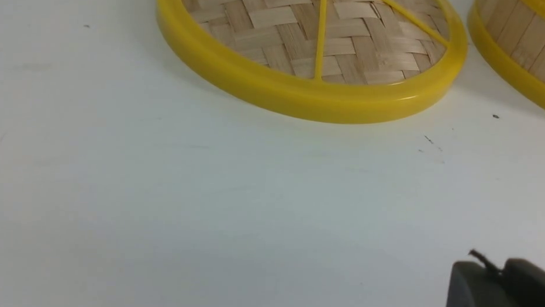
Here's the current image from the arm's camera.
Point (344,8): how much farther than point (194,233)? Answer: roughly 4.2 inches
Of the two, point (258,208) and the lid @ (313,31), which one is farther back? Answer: the lid @ (313,31)
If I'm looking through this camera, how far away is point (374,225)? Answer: roughly 10.3 inches
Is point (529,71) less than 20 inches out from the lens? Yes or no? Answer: yes
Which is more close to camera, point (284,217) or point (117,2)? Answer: point (284,217)
